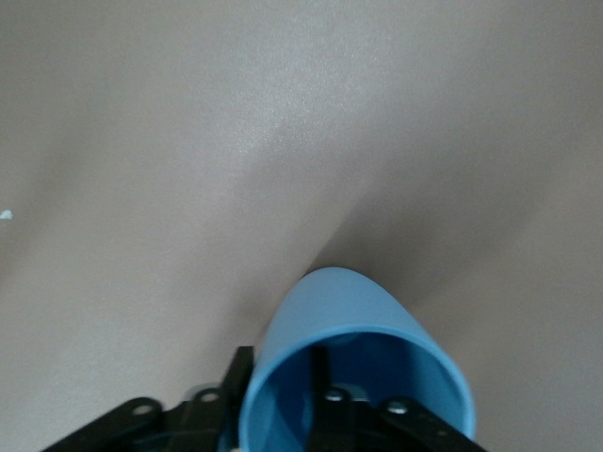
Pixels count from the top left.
Verify: point (519, 161) has smaller depth from the camera than point (324, 421). (Y/N)
N
Could you estimate how far point (242, 143) is from the camera? Roughly is fine.
Around 0.21 metres.
Please report the distance between the lens and the blue cup at pixel (353, 368). Roughly is fine.
That's 0.22 metres.
